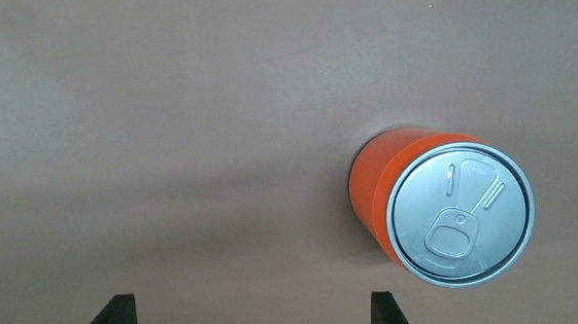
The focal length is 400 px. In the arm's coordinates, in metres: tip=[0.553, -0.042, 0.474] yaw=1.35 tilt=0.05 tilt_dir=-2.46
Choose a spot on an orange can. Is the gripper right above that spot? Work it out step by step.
Orange can: at (442, 208)
Going straight down, the gripper lands at: (282, 165)
Offset right in the picture ≈ 0.182 m
Offset up in the picture ≈ -0.026 m
Picture right, in the arm's axes = (cos(yaw), sin(yaw)) = (cos(1.35), sin(1.35)) = (0.219, 0.976)
Picture up, in the arm's axes = (-sin(yaw), cos(yaw)) = (-0.976, 0.219)
Move = offset right × picture right + offset up × picture up = 0.182 × (0.219, 0.976) + (-0.026) × (-0.976, 0.219) = (0.065, 0.172) m
New position = tip + move = (0.553, -0.042) + (0.065, 0.172) = (0.618, 0.130) m
Length of the move = √(0.065² + 0.172²) = 0.184 m
Lined up (within 0.02 m)? 0.184 ≥ 0.02, so no
